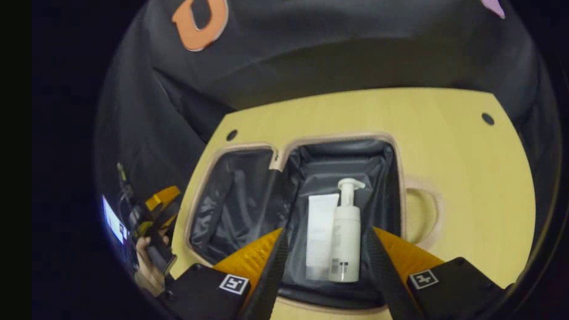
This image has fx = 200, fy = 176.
In this image, the depth of the wooden table at (472, 185) is roughly 25.1 centimetres.
A string stretched from the wooden table at (472, 185) to the white pump bottle at (346, 234) would measure 27.2 centimetres.
The white pump bottle at (346, 234) sits 25.2 centimetres from the camera.
The surface at (391, 112) and the surface at (481, 96) sit about 29.7 centimetres from each other.
Comparing how far the surface at (251, 41) and the surface at (190, 156) are from the camera, the farther is the surface at (190, 156).
From the camera's viewpoint, the closer of the surface at (422, 130) and the surface at (280, 314) is the surface at (280, 314).
The direct distance between the surface at (280, 314) and the surface at (312, 152) works out to 34.8 centimetres.
